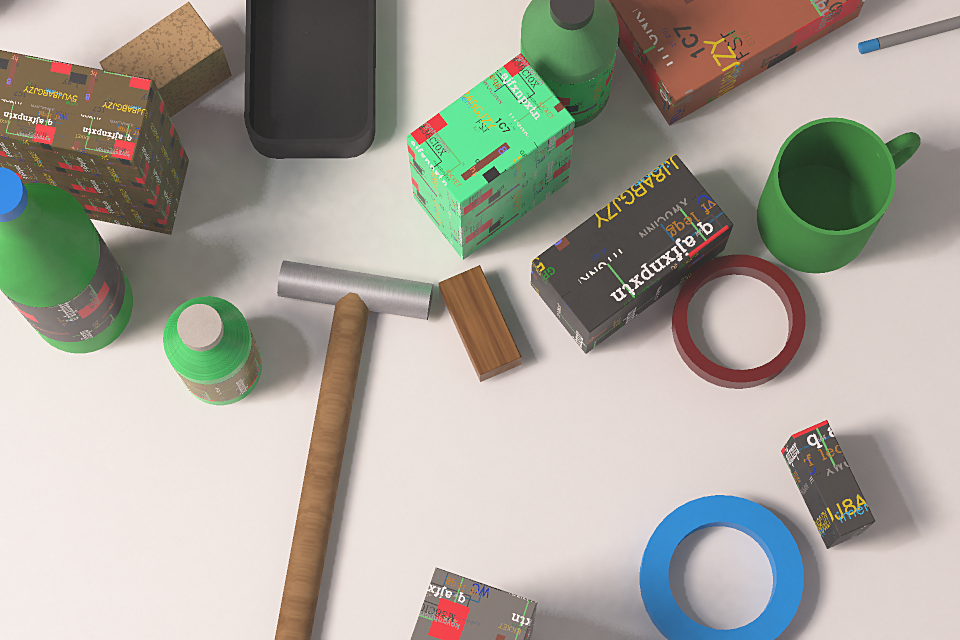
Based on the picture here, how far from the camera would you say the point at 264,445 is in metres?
1.74

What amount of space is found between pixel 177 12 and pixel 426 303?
276mm

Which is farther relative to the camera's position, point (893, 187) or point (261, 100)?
point (261, 100)

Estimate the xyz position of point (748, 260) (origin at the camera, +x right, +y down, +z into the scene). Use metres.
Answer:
(0.194, -0.043, 1.739)

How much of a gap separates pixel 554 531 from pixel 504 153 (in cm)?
28.4

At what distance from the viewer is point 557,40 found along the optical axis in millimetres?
1647

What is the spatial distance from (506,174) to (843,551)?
367mm

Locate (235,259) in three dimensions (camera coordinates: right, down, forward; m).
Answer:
(-0.179, -0.044, 1.767)

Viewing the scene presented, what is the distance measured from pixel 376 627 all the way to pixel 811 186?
0.45m

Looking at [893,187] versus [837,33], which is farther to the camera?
[837,33]

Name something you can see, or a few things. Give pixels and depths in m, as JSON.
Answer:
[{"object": "box", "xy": [630, 253], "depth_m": 1.690}]

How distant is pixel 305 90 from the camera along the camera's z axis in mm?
1792

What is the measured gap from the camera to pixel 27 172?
1.67m

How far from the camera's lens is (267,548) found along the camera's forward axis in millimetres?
1720

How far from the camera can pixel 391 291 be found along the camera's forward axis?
1734 mm

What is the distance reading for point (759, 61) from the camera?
1760 mm

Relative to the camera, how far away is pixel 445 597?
1518 millimetres

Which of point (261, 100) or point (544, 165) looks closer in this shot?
point (544, 165)
